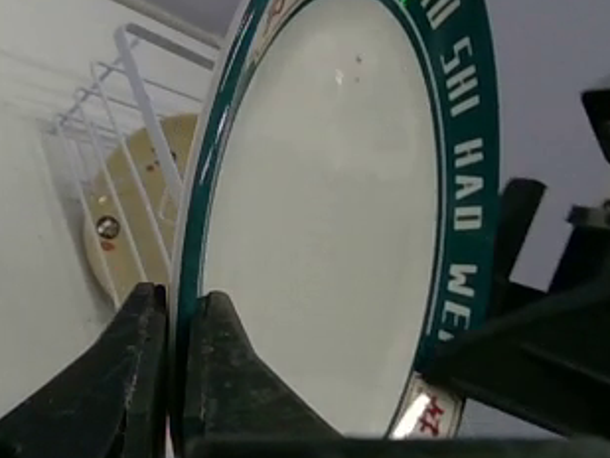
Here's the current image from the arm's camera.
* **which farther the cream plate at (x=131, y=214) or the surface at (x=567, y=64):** the surface at (x=567, y=64)
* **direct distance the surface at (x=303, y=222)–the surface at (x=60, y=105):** 46.9 centimeters
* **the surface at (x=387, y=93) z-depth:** 23.4 centimeters
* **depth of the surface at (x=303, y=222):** 20.7 centimeters
